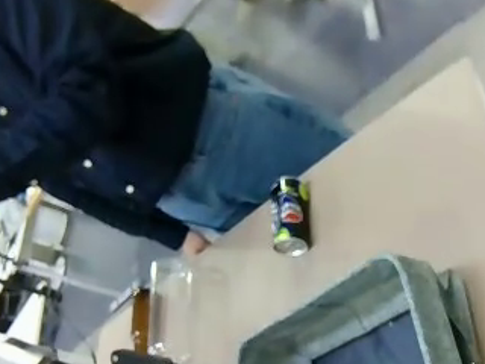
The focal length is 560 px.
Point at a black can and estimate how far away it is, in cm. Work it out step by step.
Location: (290, 191)
Edge pixels: (288, 176), (291, 255)
Apparent span = √((291 - 288)² + (255 - 176)²) = 79 px
Physical span ≈ 12.1 cm
Depth = focal length · physical span / apparent span = 560 · 12.1 / 79 = 85.8 cm
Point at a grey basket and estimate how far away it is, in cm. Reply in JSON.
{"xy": [317, 335], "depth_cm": 69.6}
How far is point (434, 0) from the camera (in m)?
2.031
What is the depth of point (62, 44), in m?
0.720
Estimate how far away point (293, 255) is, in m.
0.844
